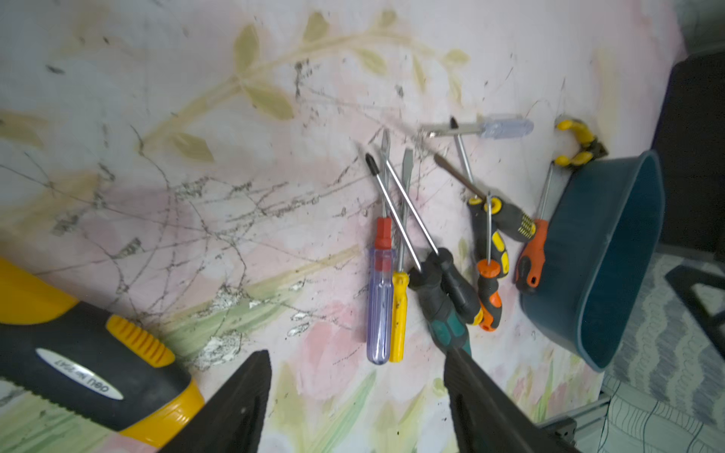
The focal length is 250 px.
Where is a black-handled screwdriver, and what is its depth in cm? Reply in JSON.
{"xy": [461, 291], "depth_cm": 22.9}
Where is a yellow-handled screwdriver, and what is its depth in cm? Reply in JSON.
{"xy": [401, 279], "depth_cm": 20.6}
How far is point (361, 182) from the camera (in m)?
0.191
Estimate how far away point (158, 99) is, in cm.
12.9
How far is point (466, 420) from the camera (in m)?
0.081
